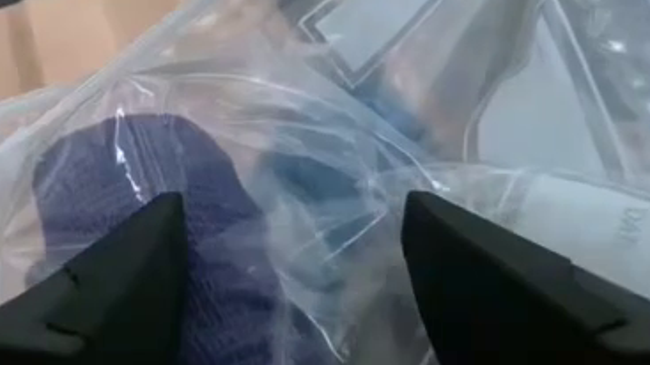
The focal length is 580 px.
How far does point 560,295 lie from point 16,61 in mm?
293

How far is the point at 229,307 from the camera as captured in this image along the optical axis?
10.5 cm

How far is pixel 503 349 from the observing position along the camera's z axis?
80 millimetres

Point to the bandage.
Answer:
(128, 195)

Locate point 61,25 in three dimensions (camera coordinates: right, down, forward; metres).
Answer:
(-0.146, -0.086, 0.296)

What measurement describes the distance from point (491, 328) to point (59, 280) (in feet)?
0.185

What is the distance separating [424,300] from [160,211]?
1.83 inches

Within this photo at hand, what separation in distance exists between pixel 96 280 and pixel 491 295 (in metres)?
0.051

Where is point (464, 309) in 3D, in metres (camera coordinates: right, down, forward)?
(0.020, 0.018, 0.089)

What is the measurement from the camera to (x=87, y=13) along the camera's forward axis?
302mm

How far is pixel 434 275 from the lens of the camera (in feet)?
0.320

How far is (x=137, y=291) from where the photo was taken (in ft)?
0.240

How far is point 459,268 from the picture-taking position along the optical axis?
8.9 centimetres

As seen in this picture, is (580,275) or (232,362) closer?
(580,275)

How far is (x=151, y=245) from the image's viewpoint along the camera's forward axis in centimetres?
8.1

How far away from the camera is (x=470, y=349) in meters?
0.089
